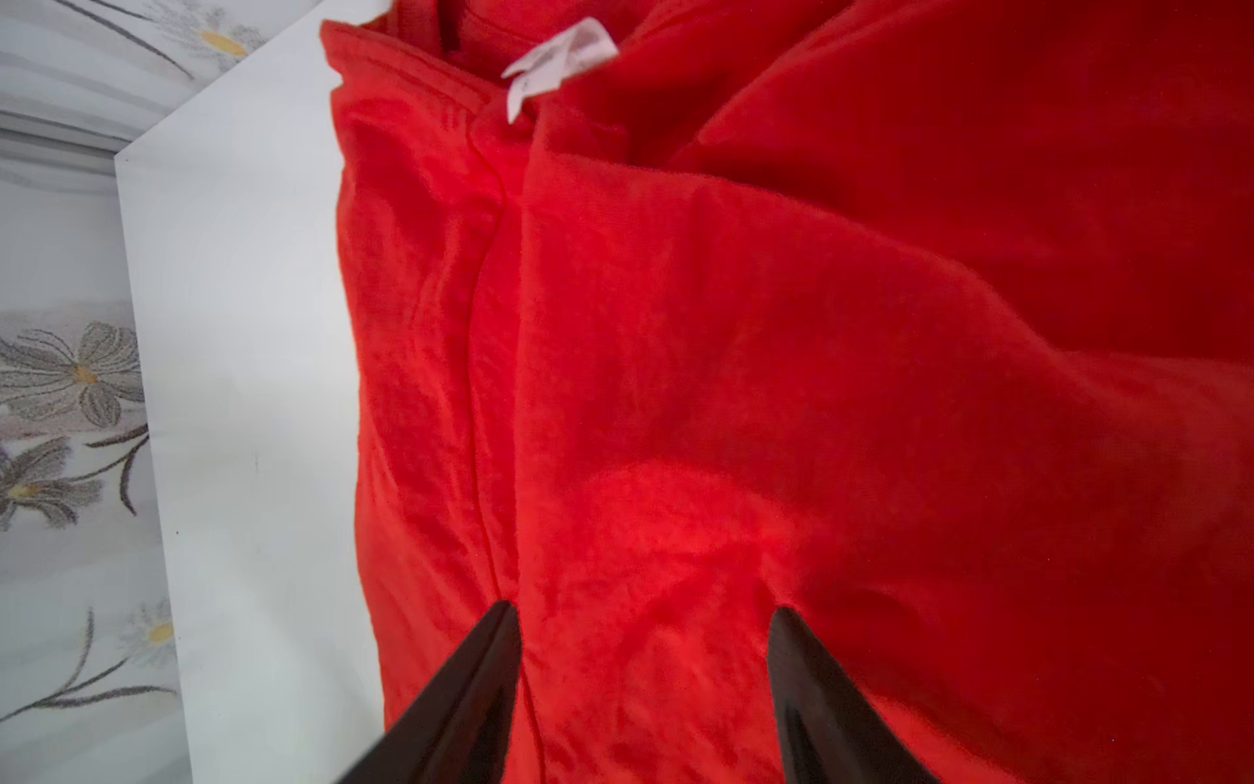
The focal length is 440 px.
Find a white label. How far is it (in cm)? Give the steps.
Location: (581, 47)
Opposite edges: (506, 95), (606, 32)
Size in pixels = sqrt((606 - 506)^2 + (95 - 32)^2) = 118 px
Actual size: about 3.1 cm
Distance from the camera = focal length * actual size / size in pixels = 440 * 3.1 / 118 = 11.6 cm
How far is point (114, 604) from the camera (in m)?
0.490
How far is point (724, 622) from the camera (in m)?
0.107
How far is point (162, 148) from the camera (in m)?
0.357
